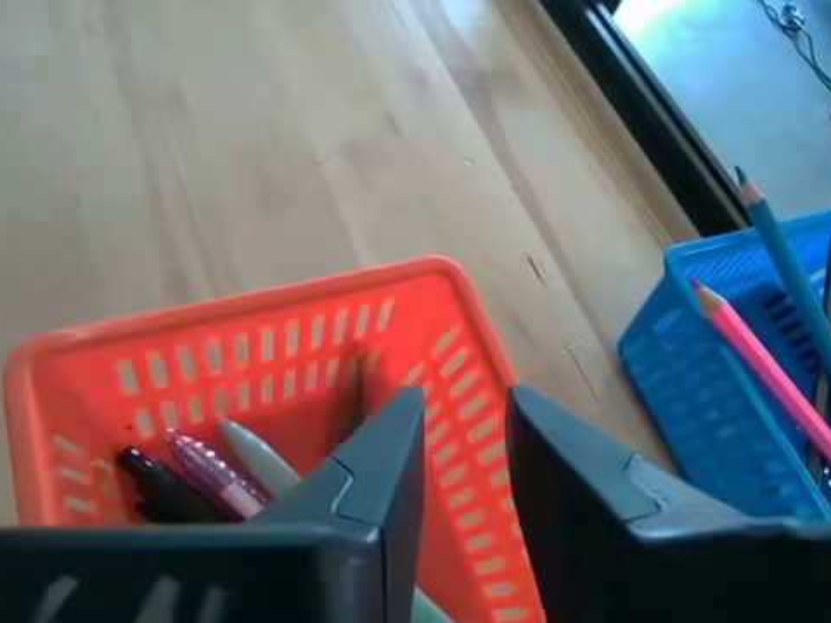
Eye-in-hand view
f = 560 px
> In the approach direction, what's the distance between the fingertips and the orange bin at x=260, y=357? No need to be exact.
2 inches
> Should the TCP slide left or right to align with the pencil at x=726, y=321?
Right
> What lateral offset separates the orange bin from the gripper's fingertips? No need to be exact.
Left by 2 inches
